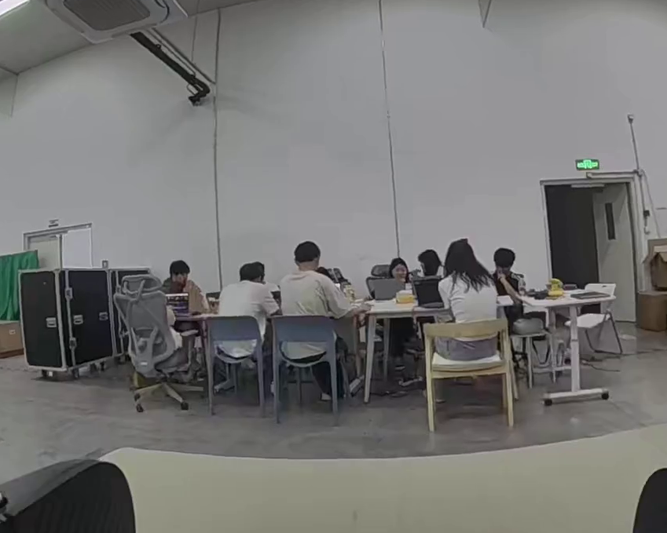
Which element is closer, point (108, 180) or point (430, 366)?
point (430, 366)

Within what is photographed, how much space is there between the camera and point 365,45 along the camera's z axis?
19.834 feet

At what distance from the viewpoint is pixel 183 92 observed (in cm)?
651.1

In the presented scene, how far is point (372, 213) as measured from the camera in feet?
19.76

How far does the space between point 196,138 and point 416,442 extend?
18.220 ft

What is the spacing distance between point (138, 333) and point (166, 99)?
4495 mm

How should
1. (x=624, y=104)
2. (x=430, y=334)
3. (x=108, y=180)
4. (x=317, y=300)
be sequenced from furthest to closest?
(x=108, y=180)
(x=624, y=104)
(x=317, y=300)
(x=430, y=334)

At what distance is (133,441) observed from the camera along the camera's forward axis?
9.206 ft

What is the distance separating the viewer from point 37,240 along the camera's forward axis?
6991 mm

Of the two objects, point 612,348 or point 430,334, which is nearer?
point 430,334

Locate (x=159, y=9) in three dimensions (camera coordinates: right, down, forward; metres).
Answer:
(-1.513, -2.113, 3.173)

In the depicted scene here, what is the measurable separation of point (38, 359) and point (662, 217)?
8561 mm

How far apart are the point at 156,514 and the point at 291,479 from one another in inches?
15.43

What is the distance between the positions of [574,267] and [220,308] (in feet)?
17.47

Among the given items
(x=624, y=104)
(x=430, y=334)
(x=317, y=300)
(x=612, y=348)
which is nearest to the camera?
(x=430, y=334)

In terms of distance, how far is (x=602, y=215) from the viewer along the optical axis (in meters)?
6.12

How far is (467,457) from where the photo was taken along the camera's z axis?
1.20 m

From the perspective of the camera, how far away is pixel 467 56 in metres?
5.81

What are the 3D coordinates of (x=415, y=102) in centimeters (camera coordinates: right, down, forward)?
(112.6, -231.5, 593.0)

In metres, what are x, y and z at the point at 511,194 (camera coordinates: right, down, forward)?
(2.426, -0.992, 5.722)

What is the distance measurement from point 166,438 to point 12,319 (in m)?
5.93

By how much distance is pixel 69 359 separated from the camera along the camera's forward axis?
462.6 centimetres

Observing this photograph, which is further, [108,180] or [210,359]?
[108,180]
